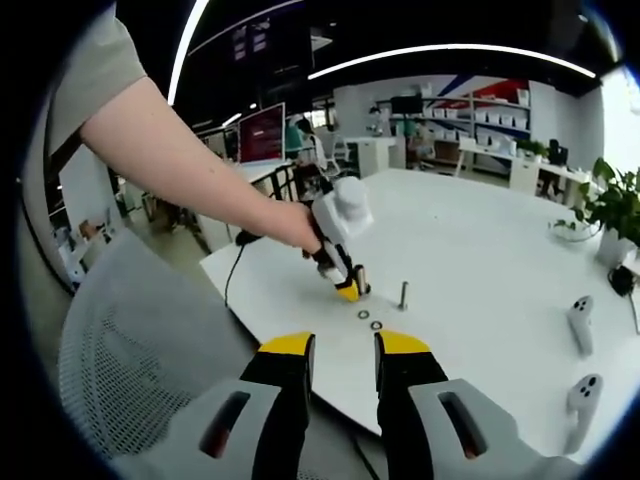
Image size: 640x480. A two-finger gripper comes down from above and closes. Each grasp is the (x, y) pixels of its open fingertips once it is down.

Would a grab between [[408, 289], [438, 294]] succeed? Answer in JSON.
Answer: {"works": false, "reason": "misses"}

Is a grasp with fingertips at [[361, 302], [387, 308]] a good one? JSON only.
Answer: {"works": false, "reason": "misses"}

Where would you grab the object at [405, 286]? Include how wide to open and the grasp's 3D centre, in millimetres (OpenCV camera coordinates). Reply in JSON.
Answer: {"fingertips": [[388, 300], [418, 294]], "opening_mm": 52, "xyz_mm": [111, 92, 327]}

